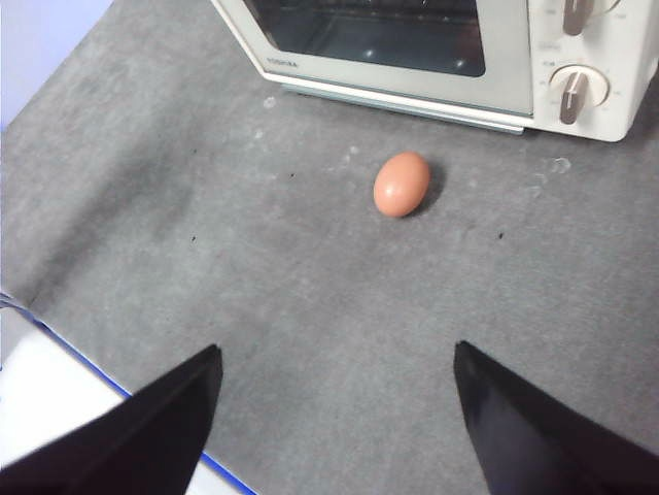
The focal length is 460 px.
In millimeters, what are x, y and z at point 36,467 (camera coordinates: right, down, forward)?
(-45, 33, 69)

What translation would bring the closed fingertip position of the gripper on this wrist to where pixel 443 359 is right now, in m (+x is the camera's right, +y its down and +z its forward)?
(0.076, 0.053, 0.214)

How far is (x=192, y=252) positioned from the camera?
0.47m

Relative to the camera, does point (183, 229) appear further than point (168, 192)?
No

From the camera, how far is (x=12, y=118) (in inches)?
29.78

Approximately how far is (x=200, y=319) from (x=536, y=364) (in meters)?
0.29

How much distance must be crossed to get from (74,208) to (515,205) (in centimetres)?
51.2

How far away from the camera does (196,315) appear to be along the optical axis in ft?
1.43

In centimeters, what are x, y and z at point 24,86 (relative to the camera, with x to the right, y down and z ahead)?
(-50.7, -25.9, 75.1)

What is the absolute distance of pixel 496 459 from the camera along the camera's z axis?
0.318 ft

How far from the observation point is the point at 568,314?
32.1cm

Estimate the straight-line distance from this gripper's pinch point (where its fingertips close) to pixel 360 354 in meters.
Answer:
0.24

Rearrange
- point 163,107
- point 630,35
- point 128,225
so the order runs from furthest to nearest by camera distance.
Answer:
point 163,107 > point 128,225 > point 630,35

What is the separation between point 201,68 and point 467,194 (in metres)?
0.42

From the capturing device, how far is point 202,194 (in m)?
0.51

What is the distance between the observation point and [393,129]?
1.491 ft

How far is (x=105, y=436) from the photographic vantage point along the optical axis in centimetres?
7.8

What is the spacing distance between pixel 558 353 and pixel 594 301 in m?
0.04

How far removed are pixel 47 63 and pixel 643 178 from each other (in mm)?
858

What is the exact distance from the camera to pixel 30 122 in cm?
72.2

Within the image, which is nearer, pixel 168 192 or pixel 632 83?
pixel 632 83

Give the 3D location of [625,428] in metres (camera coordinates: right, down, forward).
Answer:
(0.173, 0.110, 0.280)

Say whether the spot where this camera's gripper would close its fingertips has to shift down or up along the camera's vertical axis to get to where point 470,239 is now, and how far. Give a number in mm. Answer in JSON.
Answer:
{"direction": "up", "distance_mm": 35}

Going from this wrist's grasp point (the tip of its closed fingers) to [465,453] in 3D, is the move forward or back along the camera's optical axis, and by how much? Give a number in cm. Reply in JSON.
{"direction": "forward", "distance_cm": 18.2}

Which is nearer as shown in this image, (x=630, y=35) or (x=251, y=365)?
(x=630, y=35)

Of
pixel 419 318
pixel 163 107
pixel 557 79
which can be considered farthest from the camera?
pixel 163 107

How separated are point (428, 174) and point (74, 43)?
718mm
